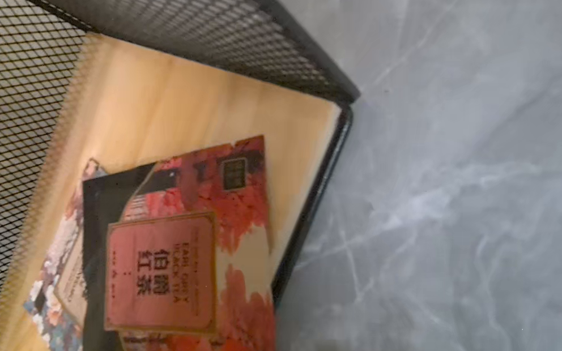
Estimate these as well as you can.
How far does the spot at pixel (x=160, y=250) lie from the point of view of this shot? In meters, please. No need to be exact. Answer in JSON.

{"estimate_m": 0.13}

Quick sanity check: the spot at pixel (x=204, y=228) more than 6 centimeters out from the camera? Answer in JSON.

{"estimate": true}

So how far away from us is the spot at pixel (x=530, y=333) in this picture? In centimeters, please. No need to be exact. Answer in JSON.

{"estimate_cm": 10}

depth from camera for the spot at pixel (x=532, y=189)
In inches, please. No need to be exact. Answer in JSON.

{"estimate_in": 4}

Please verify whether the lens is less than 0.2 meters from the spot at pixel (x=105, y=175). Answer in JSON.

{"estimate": true}

